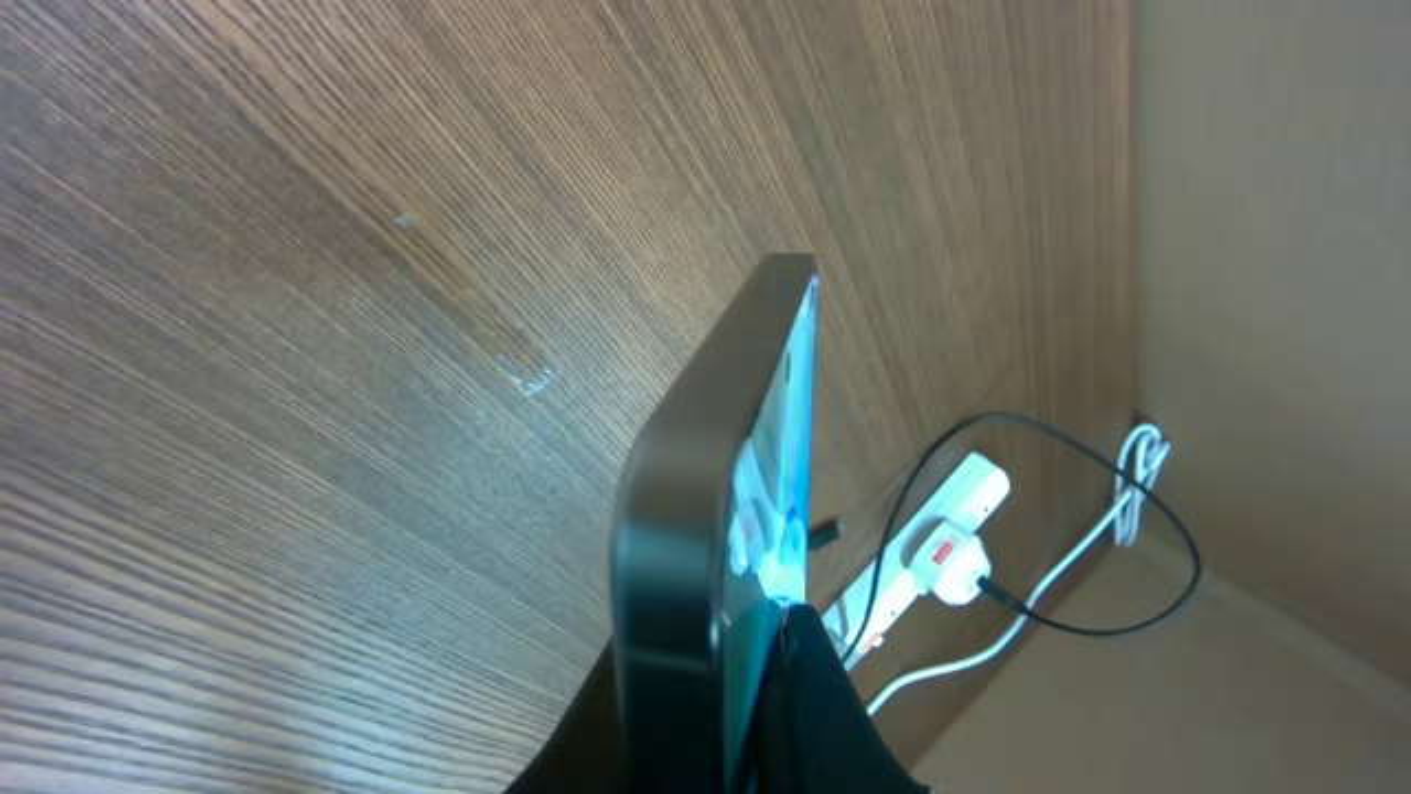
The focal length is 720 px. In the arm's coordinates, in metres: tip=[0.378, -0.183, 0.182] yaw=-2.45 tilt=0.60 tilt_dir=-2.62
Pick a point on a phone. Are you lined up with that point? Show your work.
Phone: pixel (713, 486)
Where the gripper would land if lowered straight down: (371, 239)
Error right in the picture: about -0.010 m, after correcting for the viewing angle (in raw pixels, the point is right of the landing spot)
Error up in the picture: about 0.042 m, after correcting for the viewing angle (in raw pixels, the point is below the landing spot)
Picture right, in the arm's axes = (cos(yaw), sin(yaw)) = (cos(-2.45), sin(-2.45)) = (-0.770, -0.638)
Picture up, in the arm's axes = (-sin(yaw), cos(yaw)) = (0.638, -0.770)
Move = error right * picture right + error up * picture up = -0.010 * (-0.770, -0.638) + 0.042 * (0.638, -0.770) = (0.034, -0.026) m
New position = tip + move = (0.378, -0.183) + (0.034, -0.026) = (0.412, -0.209) m
Length of the move = sqrt(0.034^2 + (-0.026)^2) = 0.043 m
Lined up (within 0.02 m)? 0.043 >= 0.02, so no
